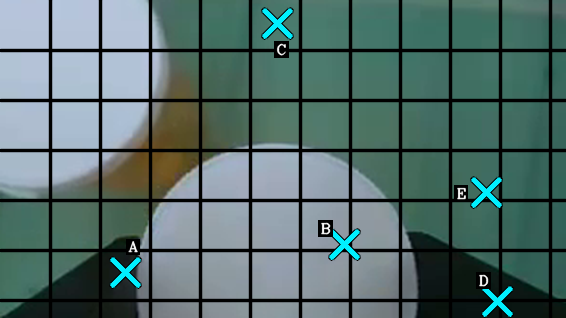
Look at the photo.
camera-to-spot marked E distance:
16.5 centimetres
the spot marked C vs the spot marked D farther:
the spot marked C
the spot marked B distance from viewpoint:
9.7 centimetres
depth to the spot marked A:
8.8 centimetres
